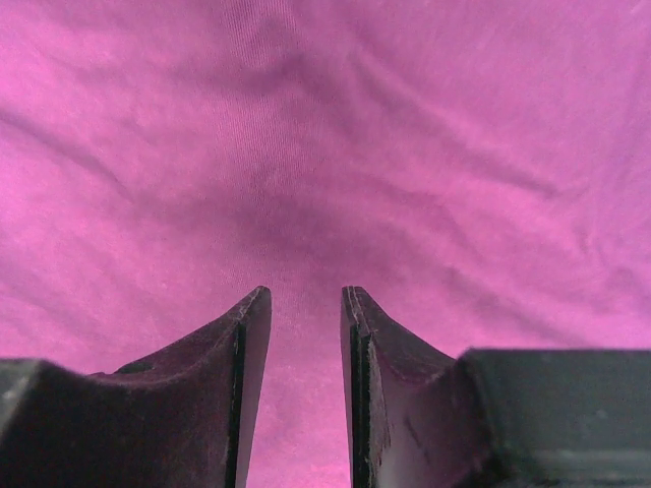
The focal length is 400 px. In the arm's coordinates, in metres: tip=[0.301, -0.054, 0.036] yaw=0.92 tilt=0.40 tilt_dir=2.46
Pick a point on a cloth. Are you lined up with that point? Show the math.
Cloth: at (439, 155)
Going straight down, the gripper lands at: (305, 262)
Error right in the image ≈ 0.051 m
Error up in the image ≈ 0.047 m
Image right, in the arm's axes = (cos(yaw), sin(yaw)) = (cos(0.92), sin(0.92)) = (0.606, 0.796)
Image up, in the arm's axes = (-sin(yaw), cos(yaw)) = (-0.796, 0.606)
Move = error right · image right + error up · image up = 0.051 · (0.606, 0.796) + 0.047 · (-0.796, 0.606) = (-0.007, 0.069) m
Goal = tip + move = (0.301, -0.054) + (-0.007, 0.069) = (0.294, 0.015) m
Length of the move = √((-0.007)² + 0.069²) = 0.069 m
Lined up (within 0.02 m)? 0.069 ≥ 0.02, so no
